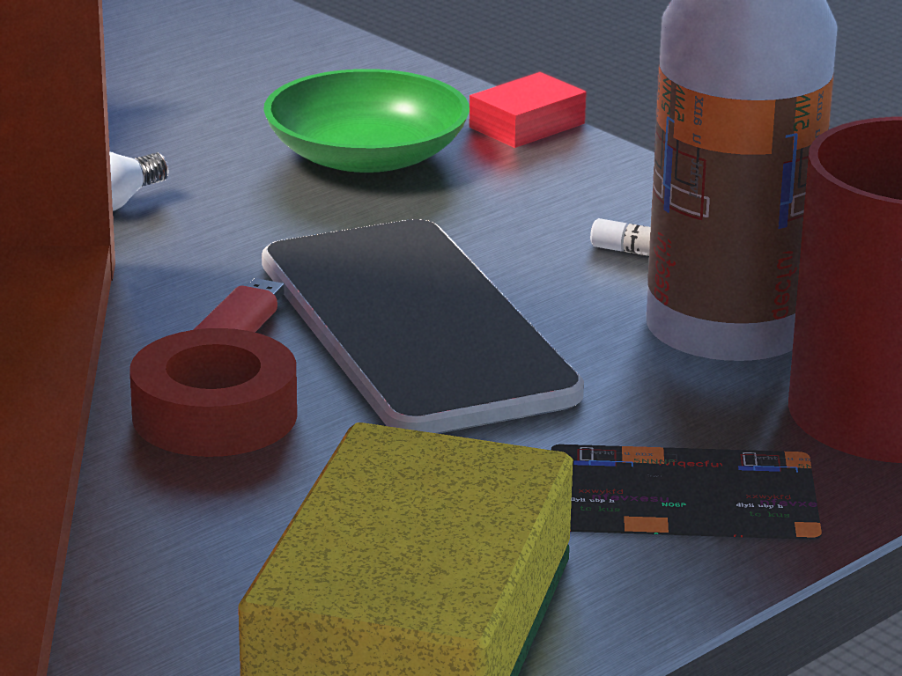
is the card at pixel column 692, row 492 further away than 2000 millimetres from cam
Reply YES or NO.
NO.
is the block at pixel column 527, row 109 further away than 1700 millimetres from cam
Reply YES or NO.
NO.
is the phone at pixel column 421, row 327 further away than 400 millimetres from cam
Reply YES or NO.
YES.
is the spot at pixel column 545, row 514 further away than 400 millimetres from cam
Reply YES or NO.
YES.
